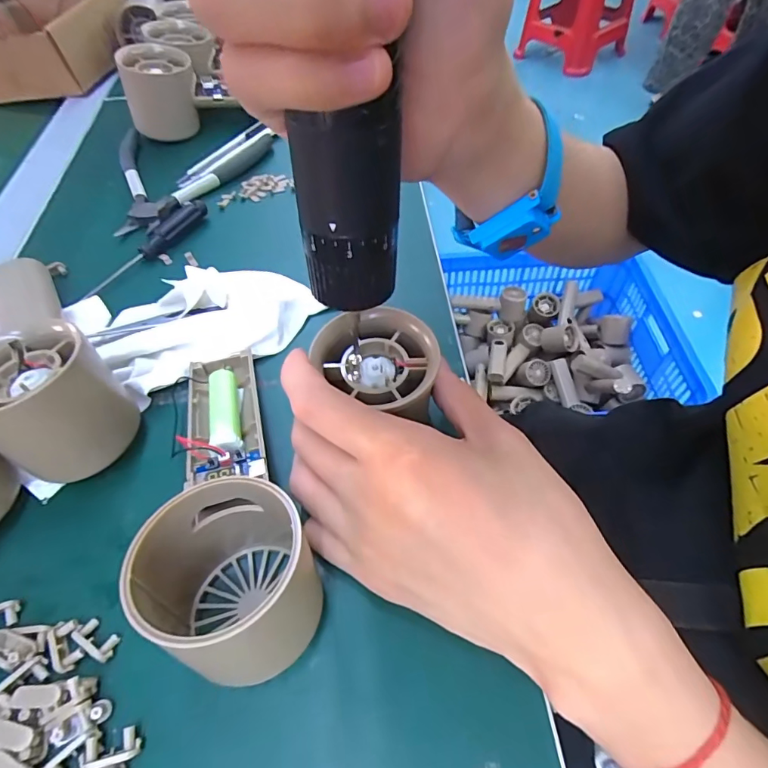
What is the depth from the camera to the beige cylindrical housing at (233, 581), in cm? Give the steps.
Opposite edges: (222, 477), (220, 685)
Real size across the line of sight ≈ 7.8 cm
Size in the image = √((222 - 220)² + (685 - 477)²) = 208 px
Focal length ≈ 460 px
Distance = focal length · real size / size in the image = 460 · 7.8 / 208 = 17.2 cm
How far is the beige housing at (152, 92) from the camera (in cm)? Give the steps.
Opposite edges: (157, 44), (157, 141)
Real size across the line of sight ≈ 8.5 cm
Size in the image = 141 - 44 = 97 px
Distance = focal length · real size / size in the image = 460 · 8.5 / 97 = 40.3 cm
